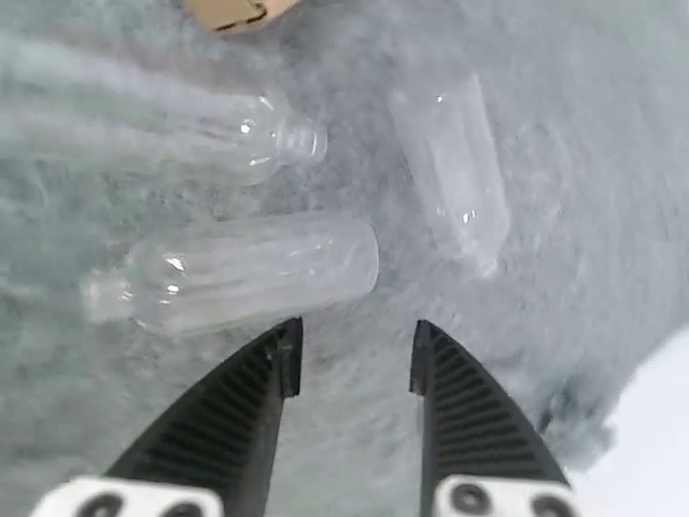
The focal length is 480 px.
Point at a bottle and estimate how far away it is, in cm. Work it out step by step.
Position in the image: (226, 275)
Edge pixels: (84, 302), (377, 246)
Span in the image = √((377 − 84)² + (302 − 246)²) = 298 px
Real span ≈ 13.5 cm
Depth = focal length × real span ÷ span in the image = 480 × 13.5 ÷ 298 = 21.7 cm
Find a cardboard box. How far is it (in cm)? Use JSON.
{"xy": [221, 16], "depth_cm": 17.3}
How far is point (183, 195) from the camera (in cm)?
19.5
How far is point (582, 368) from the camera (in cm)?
39.2
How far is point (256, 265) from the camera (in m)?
0.219
